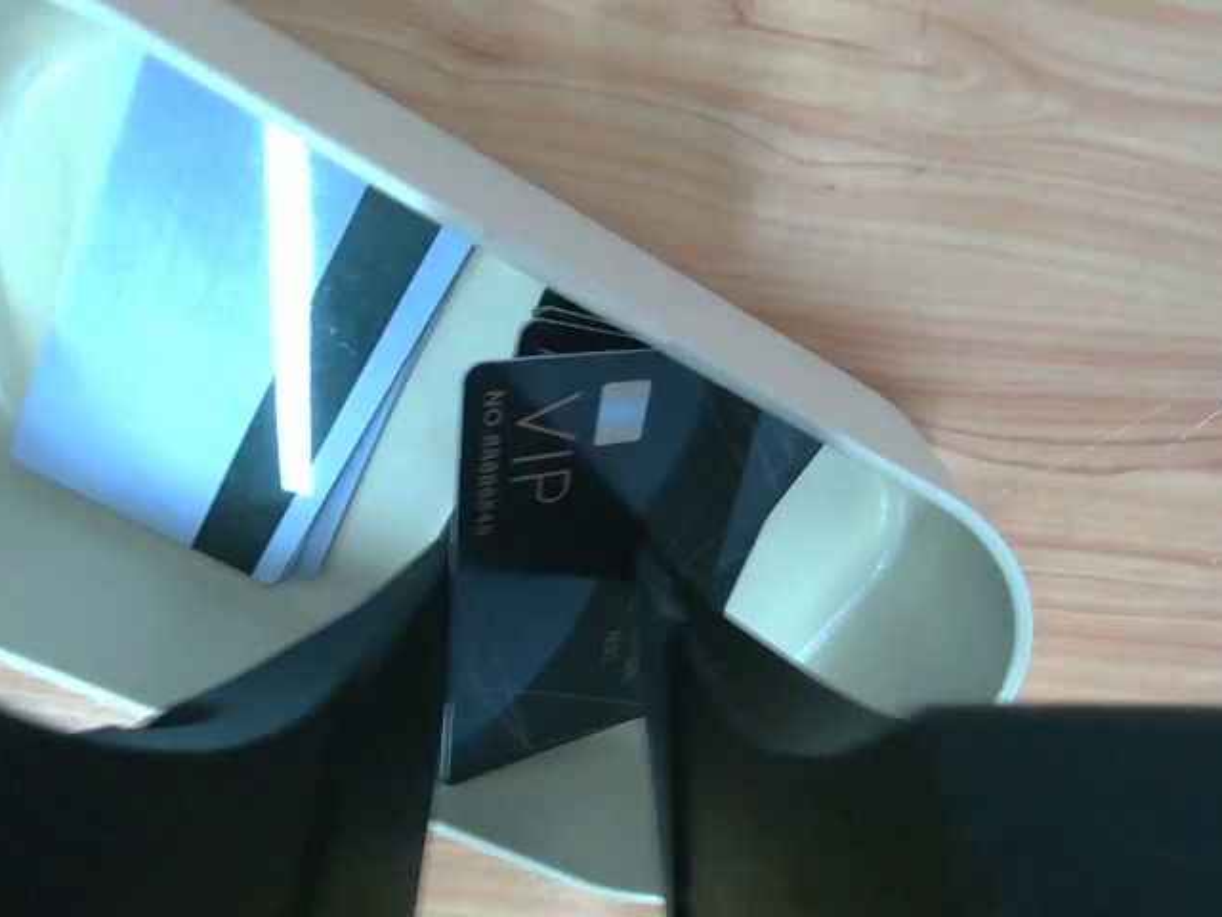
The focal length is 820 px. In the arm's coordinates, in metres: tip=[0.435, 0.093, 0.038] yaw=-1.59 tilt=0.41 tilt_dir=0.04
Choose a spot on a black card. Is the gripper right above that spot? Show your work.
Black card: pixel (552, 535)
Going straight down, the gripper lands at: (549, 561)
Offset right in the picture: about 0.002 m
Offset up in the picture: about 0.017 m
Picture right, in the arm's axes = (cos(yaw), sin(yaw)) = (cos(-1.59), sin(-1.59)) = (-0.019, -1.000)
Picture up, in the arm's axes = (-sin(yaw), cos(yaw)) = (1.000, -0.019)
Move = offset right * picture right + offset up * picture up = 0.002 * (-0.019, -1.000) + 0.017 * (1.000, -0.019) = (0.017, -0.002) m
Target = tip + move = (0.435, 0.093) + (0.017, -0.002) = (0.452, 0.091) m
Distance to move = sqrt(0.017^2 + (-0.002)^2) = 0.017 m
Lined up (within 0.02 m)? 0.017 < 0.02, so yes
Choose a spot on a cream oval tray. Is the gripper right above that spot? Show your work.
Cream oval tray: pixel (606, 276)
Going straight down, the gripper lands at: (549, 561)
Offset right in the picture: about 0.009 m
Offset up in the picture: about 0.056 m
Picture right, in the arm's axes = (cos(yaw), sin(yaw)) = (cos(-1.59), sin(-1.59)) = (-0.019, -1.000)
Picture up, in the arm's axes = (-sin(yaw), cos(yaw)) = (1.000, -0.019)
Move = offset right * picture right + offset up * picture up = 0.009 * (-0.019, -1.000) + 0.056 * (1.000, -0.019) = (0.056, -0.010) m
Target = tip + move = (0.435, 0.093) + (0.056, -0.010) = (0.491, 0.083) m
Distance to move = sqrt(0.056^2 + (-0.010)^2) = 0.057 m
Lined up (within 0.02 m)? 0.057 >= 0.02, so no
